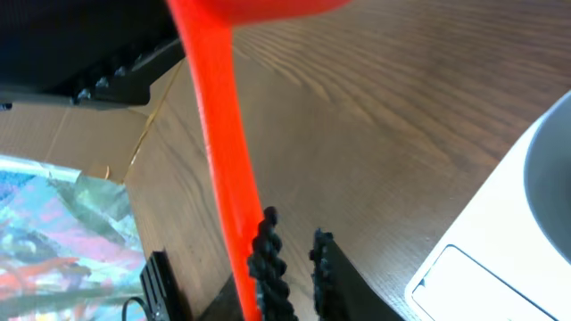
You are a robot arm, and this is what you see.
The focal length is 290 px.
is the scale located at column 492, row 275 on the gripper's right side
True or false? True
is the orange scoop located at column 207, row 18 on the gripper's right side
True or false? False
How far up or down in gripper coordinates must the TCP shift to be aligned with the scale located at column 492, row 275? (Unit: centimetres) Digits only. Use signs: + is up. -7.8
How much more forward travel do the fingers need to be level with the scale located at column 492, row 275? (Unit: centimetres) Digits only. 7.0
